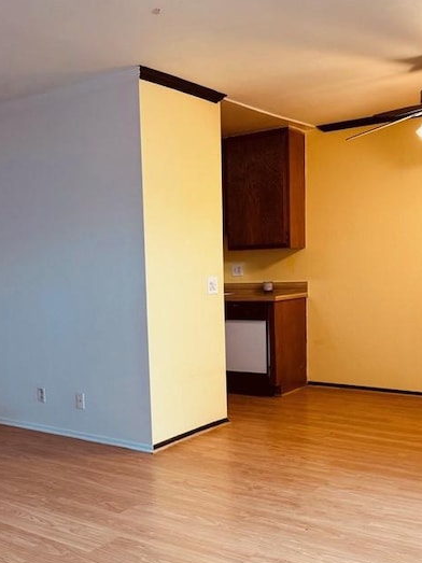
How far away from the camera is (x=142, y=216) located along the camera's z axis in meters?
3.87

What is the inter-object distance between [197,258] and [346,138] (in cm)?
226

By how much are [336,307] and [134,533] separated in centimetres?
363

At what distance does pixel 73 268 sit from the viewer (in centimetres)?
421

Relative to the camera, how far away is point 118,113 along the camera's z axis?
392 centimetres

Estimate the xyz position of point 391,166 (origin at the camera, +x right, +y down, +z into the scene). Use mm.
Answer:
(1580, -999, 5517)

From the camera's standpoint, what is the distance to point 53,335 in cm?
436

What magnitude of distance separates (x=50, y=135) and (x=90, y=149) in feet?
1.36

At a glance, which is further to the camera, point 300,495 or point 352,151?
point 352,151

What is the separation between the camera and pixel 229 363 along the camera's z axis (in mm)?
5713

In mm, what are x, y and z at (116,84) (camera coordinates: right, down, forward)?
(-597, -1232, 3915)

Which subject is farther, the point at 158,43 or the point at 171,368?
the point at 171,368

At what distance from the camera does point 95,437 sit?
4193 millimetres

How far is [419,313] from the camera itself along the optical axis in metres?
5.41

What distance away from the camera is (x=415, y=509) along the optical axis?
116 inches

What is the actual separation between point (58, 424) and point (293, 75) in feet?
9.65

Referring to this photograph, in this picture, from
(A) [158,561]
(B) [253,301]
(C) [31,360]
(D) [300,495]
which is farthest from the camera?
(B) [253,301]

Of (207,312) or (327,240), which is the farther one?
(327,240)

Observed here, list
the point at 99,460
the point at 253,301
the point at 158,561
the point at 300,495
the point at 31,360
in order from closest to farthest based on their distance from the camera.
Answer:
the point at 158,561, the point at 300,495, the point at 99,460, the point at 31,360, the point at 253,301

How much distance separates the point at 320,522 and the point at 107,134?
8.82 ft

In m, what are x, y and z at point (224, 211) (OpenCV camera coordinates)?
(0.13, -0.69, 6.16)

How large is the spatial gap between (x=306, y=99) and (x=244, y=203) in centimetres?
142

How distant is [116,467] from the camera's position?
143 inches
